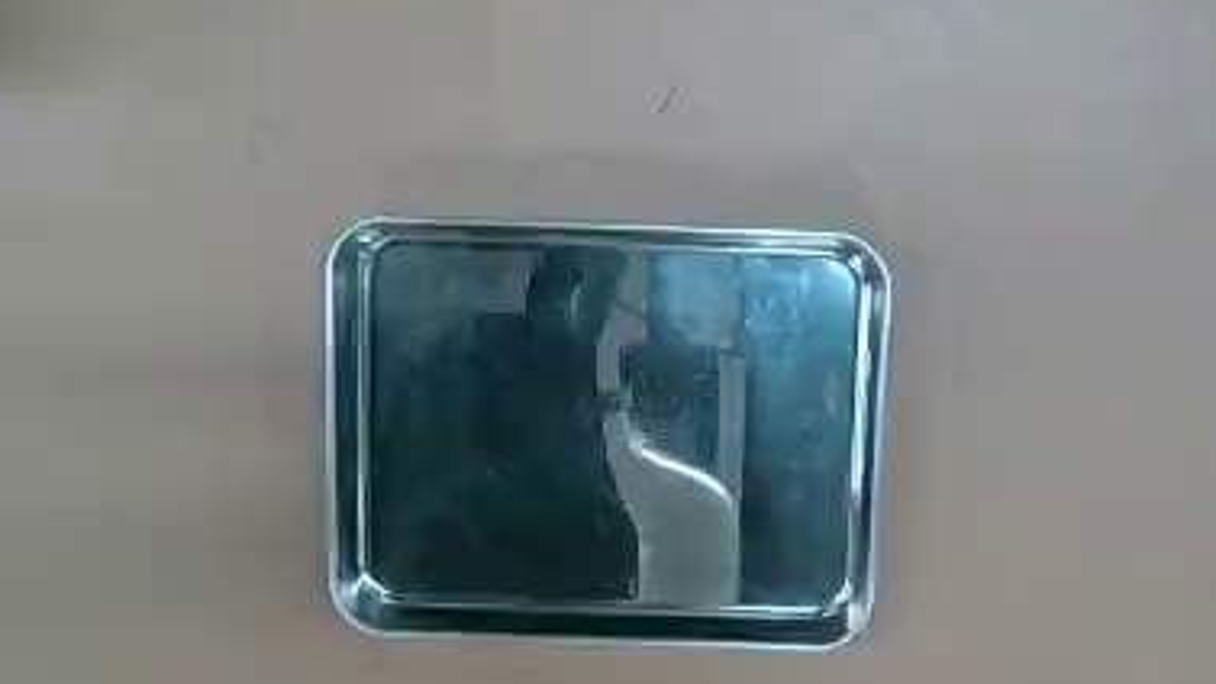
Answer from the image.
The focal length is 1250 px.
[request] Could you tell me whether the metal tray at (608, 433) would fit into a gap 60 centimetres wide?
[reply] Yes.
